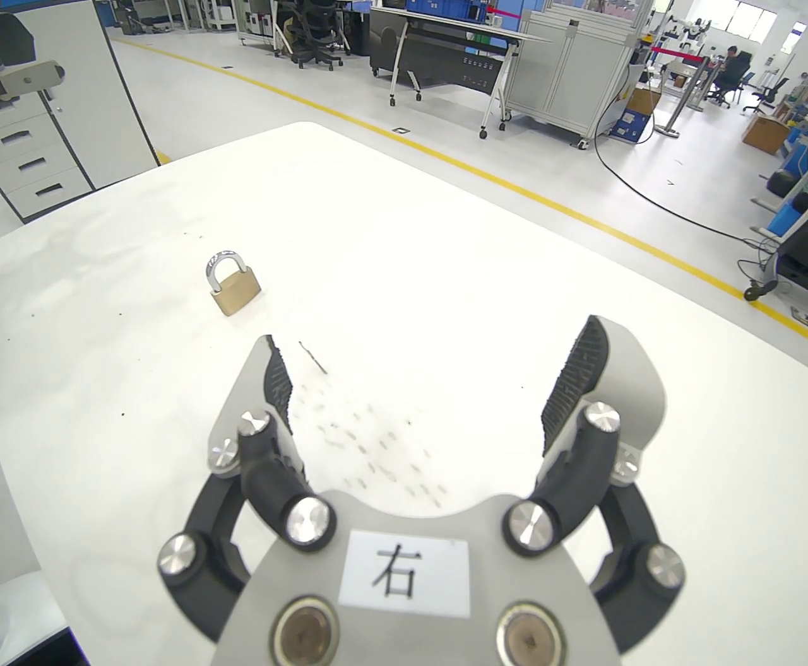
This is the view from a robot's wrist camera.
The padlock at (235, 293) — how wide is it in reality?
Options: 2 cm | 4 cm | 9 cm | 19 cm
4 cm
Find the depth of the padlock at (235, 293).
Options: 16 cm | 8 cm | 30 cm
30 cm
